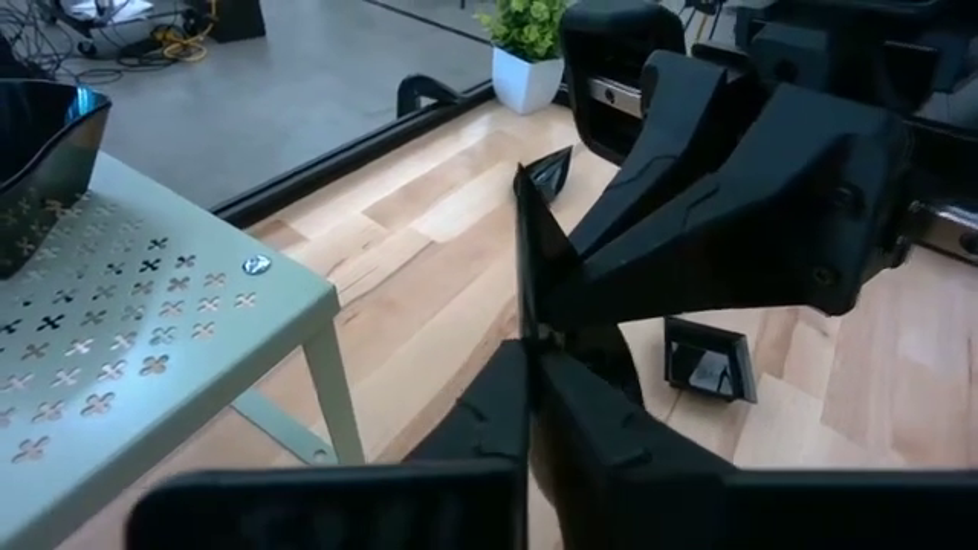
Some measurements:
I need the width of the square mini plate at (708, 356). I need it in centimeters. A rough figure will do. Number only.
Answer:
6
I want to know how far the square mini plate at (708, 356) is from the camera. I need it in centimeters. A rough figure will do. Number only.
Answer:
36
